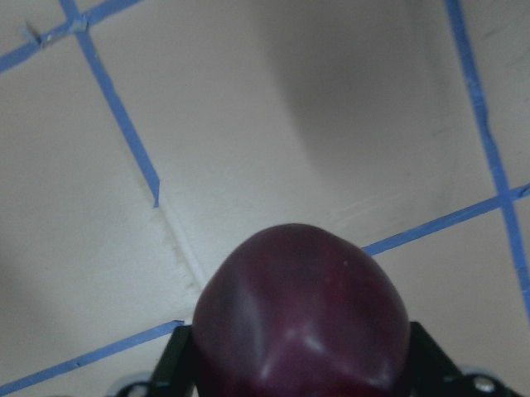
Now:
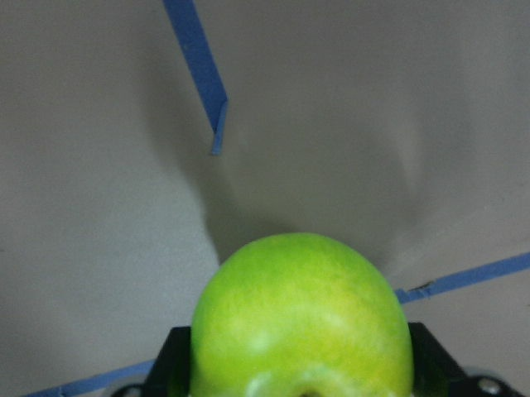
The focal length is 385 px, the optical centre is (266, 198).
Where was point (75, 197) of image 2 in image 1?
[85, 235]
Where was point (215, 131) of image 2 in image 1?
[154, 196]
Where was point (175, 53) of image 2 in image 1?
[131, 160]
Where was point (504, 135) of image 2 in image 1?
[307, 187]
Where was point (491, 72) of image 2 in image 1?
[290, 156]
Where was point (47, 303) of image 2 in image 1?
[70, 300]
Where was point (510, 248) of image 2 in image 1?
hidden
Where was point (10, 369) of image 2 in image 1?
[47, 346]
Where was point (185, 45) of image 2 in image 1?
[136, 156]
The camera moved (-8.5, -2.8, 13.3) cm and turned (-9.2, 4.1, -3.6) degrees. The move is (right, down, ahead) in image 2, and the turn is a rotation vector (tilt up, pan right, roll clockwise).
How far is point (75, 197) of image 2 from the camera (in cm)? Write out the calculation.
In image 1: (85, 235)
Lens distortion: small
Without the rotation = (85, 235) rotated by (9.2, -4.1, 3.6) degrees = (50, 161)
Shift in y = 161 − 197 = -36 px
Pixels from centre = 161 − 198 = -37 px
Depth = (focal length × move down − pixels from centre × move ahead) ÷ shift = (385 × (-2.8) − (-37) × 13.3) ÷ (-36) = (-1078 − (-492.1)) ÷ (-36) = -585.9 ÷ (-36) = 16.3 cm
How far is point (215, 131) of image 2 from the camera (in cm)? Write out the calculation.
In image 1: (154, 196)
Lens distortion: small
Without the rotation = (154, 196) rotated by (9.2, -4.1, 3.6) degrees = (124, 125)
Shift in x = 124 − 215 = -91 px
Pixels from centre = 124 − 266 = -142 px
Depth = (focal length × move right − pixels from centre × move ahead) ÷ shift = (385 × (-8.5) − (-142) × 13.3) ÷ (-91) = (-3272.5 − (-1888.6)) ÷ (-91) = -1383.9 ÷ (-91) = 15.2 cm
